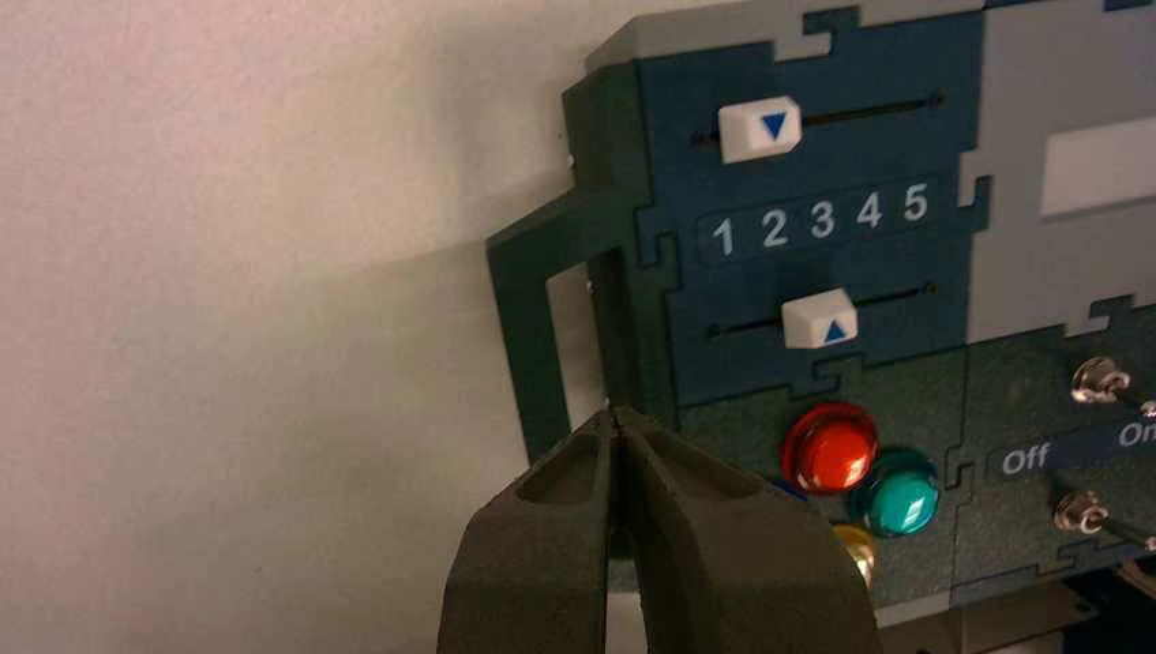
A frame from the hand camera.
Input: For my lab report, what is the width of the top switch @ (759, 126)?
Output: 1.4 centimeters wide.
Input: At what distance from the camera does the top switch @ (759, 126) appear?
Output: Around 15.3 centimeters.
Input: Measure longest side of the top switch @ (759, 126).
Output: 2.1 centimeters.
